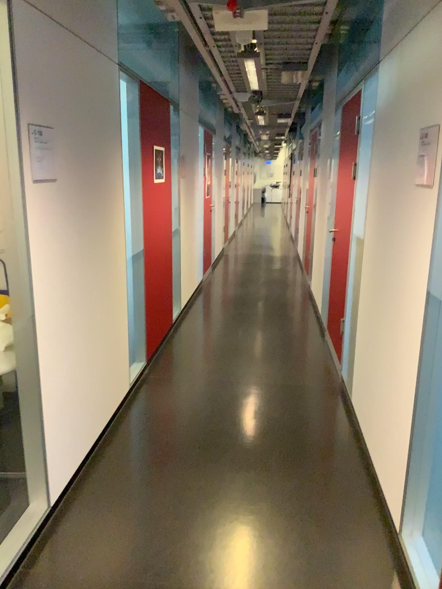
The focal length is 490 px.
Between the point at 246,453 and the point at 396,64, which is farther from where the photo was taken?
the point at 246,453

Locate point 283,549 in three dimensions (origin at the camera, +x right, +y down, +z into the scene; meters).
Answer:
(0.27, 1.10, 2.06)

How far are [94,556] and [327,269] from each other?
3209mm

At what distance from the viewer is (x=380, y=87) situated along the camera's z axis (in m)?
2.67

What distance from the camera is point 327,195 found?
4527 mm

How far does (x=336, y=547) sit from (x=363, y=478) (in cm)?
54

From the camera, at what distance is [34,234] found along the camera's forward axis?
76.1 inches

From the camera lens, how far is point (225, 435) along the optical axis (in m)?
2.97

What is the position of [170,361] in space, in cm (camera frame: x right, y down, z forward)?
(-42, 62, 417)

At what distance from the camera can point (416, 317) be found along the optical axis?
1817 mm

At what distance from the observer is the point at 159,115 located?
13.4 ft

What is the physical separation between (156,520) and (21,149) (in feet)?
5.49

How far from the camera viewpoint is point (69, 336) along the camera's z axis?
2299 millimetres

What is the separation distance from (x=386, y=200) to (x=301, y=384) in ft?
5.72

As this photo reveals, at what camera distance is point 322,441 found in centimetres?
289

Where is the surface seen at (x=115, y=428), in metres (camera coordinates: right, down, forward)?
(-0.65, 0.86, 3.02)

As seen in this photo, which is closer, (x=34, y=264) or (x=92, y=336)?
(x=34, y=264)

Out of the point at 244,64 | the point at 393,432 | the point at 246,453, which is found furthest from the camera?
the point at 244,64

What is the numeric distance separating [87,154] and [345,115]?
238cm

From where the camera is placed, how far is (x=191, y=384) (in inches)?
146

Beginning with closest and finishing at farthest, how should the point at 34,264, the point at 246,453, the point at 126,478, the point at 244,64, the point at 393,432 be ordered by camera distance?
the point at 34,264, the point at 393,432, the point at 126,478, the point at 246,453, the point at 244,64

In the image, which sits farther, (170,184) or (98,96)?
(170,184)

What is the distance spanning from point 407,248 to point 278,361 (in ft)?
7.65
